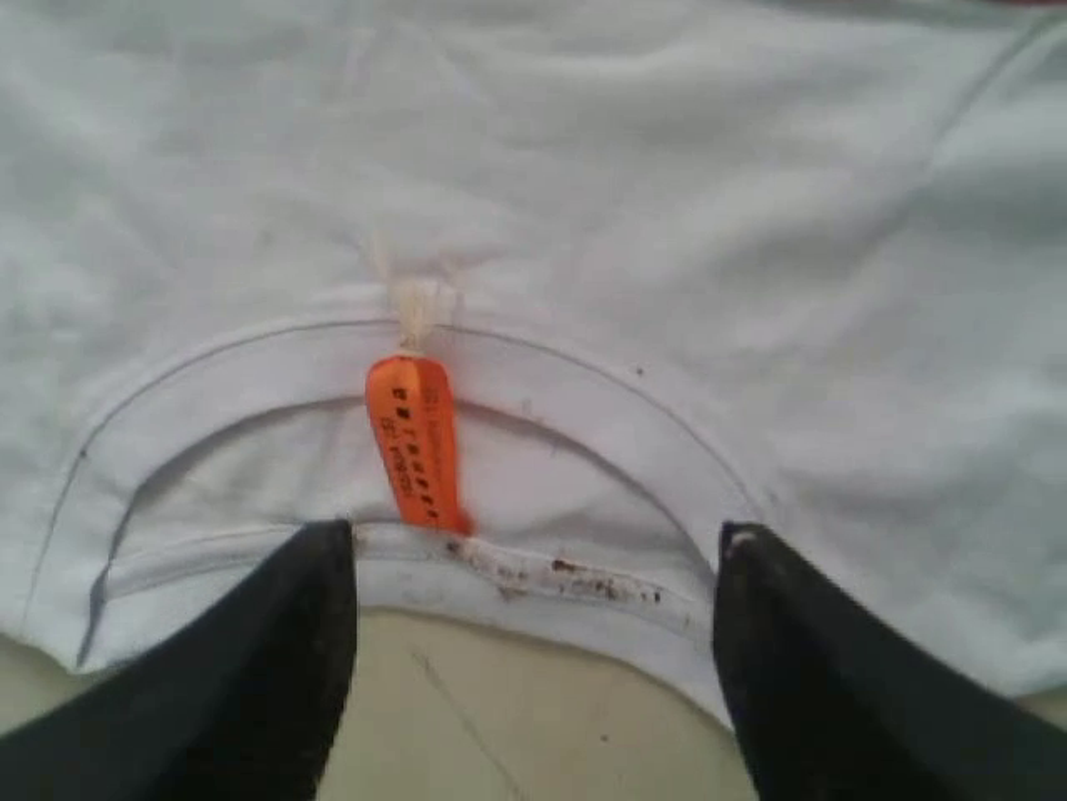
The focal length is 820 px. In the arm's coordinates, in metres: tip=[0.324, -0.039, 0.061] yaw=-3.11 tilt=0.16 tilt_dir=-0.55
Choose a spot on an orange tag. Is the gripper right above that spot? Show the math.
Orange tag: pixel (409, 392)
Going straight down, the gripper lands at: (583, 394)
Offset right in the image ≈ -0.039 m
Offset up in the image ≈ 0.005 m
Image right, in the arm's axes = (cos(yaw), sin(yaw)) = (cos(-3.11), sin(-3.11)) = (-1.000, -0.032)
Image up, in the arm's axes = (-sin(yaw), cos(yaw)) = (0.032, -1.000)
Move = offset right · image right + offset up · image up = -0.039 · (-1.000, -0.032) + 0.005 · (0.032, -1.000) = (0.039, -0.004) m
Target = tip + move = (0.324, -0.039) + (0.039, -0.004) = (0.363, -0.043) m
Length of the move = √(0.039² + (-0.004)²) = 0.039 m
Lined up (within 0.02 m)? 0.039 ≥ 0.02, so no
